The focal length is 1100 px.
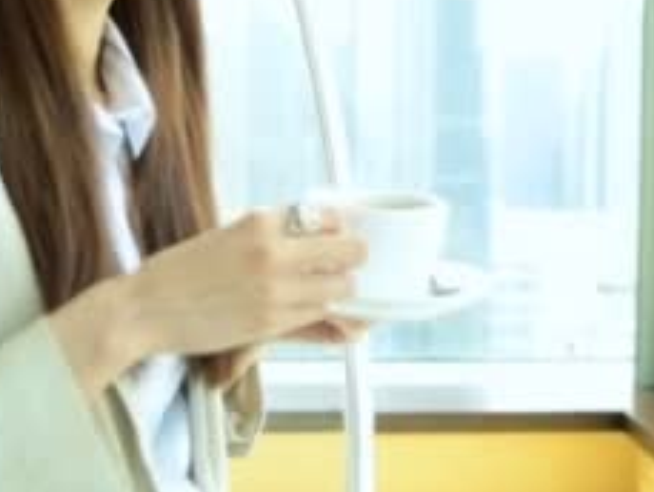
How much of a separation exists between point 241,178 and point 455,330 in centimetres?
68

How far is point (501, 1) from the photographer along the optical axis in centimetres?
190

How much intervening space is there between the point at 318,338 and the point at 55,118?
26cm

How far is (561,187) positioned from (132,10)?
1198 millimetres

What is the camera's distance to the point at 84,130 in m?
0.72

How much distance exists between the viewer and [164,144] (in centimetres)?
87

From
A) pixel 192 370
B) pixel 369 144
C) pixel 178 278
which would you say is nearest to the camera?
pixel 178 278

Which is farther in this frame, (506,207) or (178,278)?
(506,207)

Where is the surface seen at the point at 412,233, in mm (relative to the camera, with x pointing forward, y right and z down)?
(662, 50, -8)

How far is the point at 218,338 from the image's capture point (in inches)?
25.1

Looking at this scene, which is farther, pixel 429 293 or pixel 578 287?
pixel 578 287

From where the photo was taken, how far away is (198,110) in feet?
3.05

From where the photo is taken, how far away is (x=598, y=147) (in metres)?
1.95

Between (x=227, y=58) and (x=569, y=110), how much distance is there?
748mm

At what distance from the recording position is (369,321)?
73 centimetres

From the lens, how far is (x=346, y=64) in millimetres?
1833

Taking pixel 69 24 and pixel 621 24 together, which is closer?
pixel 69 24

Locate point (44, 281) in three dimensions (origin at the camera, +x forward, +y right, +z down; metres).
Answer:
(0.66, -0.17, 0.02)

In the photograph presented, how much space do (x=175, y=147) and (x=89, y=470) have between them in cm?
35

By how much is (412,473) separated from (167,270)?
48.3 inches

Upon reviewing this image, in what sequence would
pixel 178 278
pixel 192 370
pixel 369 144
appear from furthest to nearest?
pixel 369 144
pixel 192 370
pixel 178 278

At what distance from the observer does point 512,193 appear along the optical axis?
196cm

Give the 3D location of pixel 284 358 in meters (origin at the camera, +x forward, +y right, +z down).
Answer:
(1.23, -0.05, 0.12)
